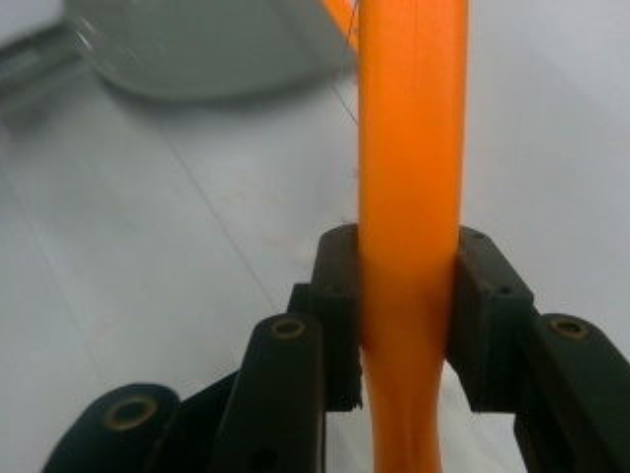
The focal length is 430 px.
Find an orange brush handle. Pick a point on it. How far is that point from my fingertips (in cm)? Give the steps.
Where the fingertips would meet: pixel (397, 261), depth: about 11.2 cm
Orange brush handle: pixel (410, 148), depth: about 8.5 cm
Ahead = object depth - fingertip depth = 8.5 - 11.2 = -2.7 cm
Right of the fingertips: about 0.1 cm
Down from the fingertips: about -2.4 cm
Straight-line distance = sqrt(ahead^2 + right^2 + down^2) = sqrt((-2.7)^2 + 0.1^2 + (-2.4)^2) = 3.6 cm
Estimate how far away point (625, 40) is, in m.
0.232
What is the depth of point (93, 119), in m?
0.256
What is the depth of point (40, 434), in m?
0.208
